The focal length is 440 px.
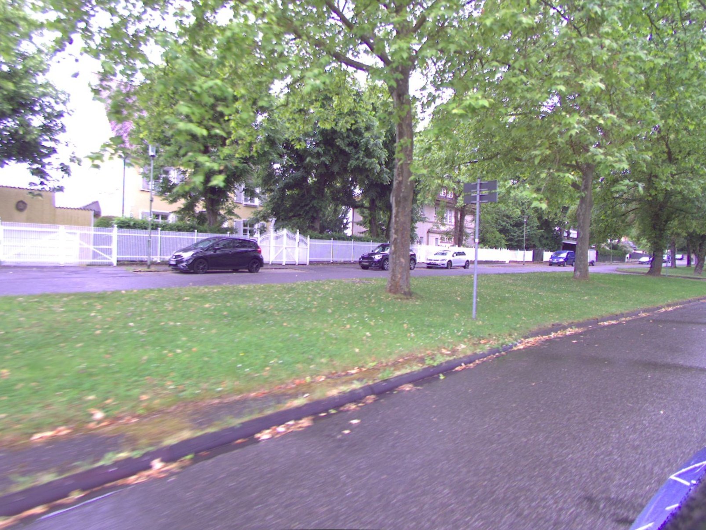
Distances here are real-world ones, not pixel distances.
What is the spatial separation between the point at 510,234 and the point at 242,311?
5124cm

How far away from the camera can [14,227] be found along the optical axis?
16714 millimetres

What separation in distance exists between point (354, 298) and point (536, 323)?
13.1ft

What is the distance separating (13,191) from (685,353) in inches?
1020

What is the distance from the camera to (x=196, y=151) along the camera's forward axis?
22.0ft

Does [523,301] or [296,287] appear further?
[523,301]

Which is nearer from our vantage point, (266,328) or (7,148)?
(266,328)

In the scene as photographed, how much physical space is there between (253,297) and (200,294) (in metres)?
1.11

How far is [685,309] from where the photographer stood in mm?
15002

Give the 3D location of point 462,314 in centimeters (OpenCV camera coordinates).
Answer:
(244, 106, 997)

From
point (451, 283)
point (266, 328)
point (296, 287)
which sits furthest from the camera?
point (451, 283)

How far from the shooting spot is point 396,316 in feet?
29.2

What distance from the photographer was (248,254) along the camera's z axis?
18.8 metres

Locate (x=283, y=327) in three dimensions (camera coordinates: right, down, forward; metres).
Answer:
(-1.12, 0.98, 7.07)

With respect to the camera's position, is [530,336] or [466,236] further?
[466,236]

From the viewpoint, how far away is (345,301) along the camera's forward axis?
992 cm

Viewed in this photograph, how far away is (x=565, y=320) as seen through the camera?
10.4 m

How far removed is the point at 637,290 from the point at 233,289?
1682 cm

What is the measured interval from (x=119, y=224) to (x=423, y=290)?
15250 mm

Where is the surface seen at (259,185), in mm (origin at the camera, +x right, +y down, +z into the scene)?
(-6895, -5637, 31783)

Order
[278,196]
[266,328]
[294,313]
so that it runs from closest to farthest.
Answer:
[266,328] → [294,313] → [278,196]

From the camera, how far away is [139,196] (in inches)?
1143

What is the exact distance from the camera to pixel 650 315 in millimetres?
13339
